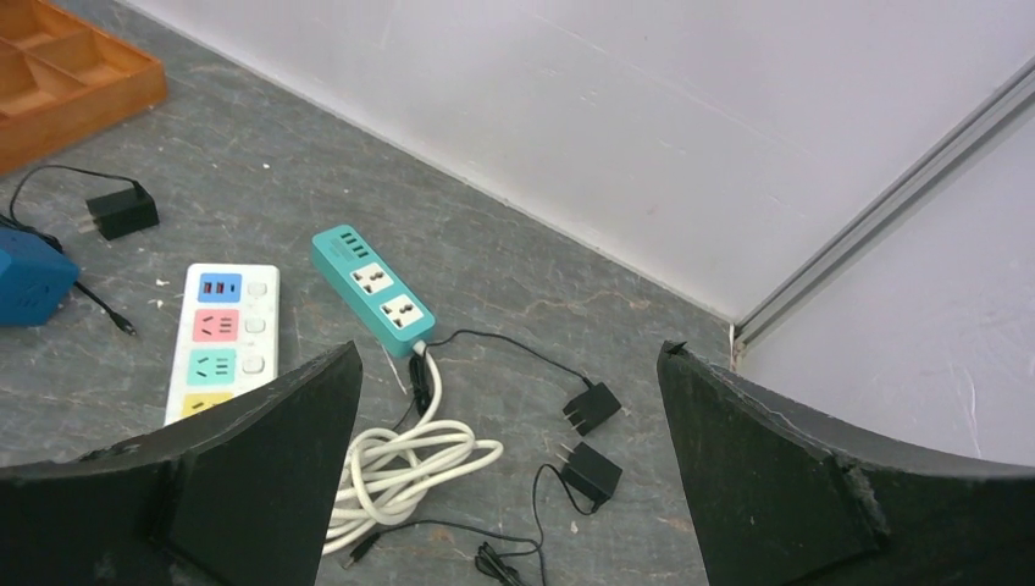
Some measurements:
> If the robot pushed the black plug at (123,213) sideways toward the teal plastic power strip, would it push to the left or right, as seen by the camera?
right
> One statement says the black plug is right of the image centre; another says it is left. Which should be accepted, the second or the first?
the second
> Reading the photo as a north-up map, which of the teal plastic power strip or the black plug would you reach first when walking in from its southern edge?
the teal plastic power strip
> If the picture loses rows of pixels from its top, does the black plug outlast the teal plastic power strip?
no
